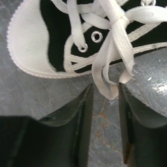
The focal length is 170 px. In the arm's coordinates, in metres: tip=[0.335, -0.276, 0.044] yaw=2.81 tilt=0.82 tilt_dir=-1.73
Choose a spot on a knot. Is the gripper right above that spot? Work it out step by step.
Knot: pixel (115, 18)
Going straight down, the gripper lands at: (106, 86)
Offset right in the picture ≈ 0.015 m
Offset up in the picture ≈ 0.052 m
Picture right, in the arm's axes = (cos(yaw), sin(yaw)) = (cos(2.81), sin(2.81)) = (-0.946, 0.326)
Picture up, in the arm's axes = (-sin(yaw), cos(yaw)) = (-0.326, -0.946)
Move = offset right · picture right + offset up · picture up = 0.015 · (-0.946, 0.326) + 0.052 · (-0.326, -0.946) = (-0.031, -0.044) m
Target = tip + move = (0.335, -0.276) + (-0.031, -0.044) = (0.304, -0.320) m
Length of the move = √((-0.031)² + (-0.044)²) = 0.054 m
Lined up (within 0.02 m)? 0.054 ≥ 0.02, so no
